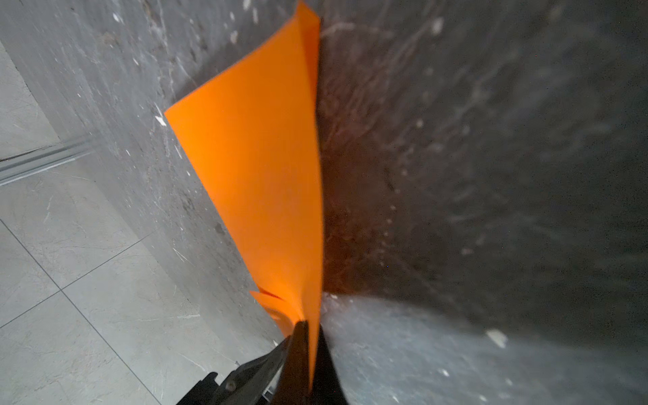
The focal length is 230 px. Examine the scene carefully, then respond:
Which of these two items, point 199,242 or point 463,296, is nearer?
point 463,296

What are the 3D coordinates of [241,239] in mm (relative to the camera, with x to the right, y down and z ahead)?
(-40, 20, 133)

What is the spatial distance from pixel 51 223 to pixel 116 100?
658 mm

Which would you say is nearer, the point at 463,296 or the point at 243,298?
the point at 463,296

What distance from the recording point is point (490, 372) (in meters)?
0.07

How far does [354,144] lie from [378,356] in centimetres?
9.9

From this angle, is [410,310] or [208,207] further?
[208,207]

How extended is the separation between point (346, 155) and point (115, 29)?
0.12 meters

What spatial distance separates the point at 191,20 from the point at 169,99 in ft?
0.15

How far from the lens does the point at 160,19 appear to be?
0.266 ft

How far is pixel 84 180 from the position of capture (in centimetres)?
61.2

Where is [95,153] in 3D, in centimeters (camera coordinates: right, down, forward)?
(-29.7, -6.5, 31.4)

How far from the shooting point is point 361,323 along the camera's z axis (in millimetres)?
103

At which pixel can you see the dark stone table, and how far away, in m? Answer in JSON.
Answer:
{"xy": [473, 182], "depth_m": 0.047}

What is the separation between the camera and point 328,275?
100mm

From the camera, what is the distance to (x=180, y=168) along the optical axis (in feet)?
0.47

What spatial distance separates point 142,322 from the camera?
23.55 inches

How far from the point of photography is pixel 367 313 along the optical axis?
0.10 meters
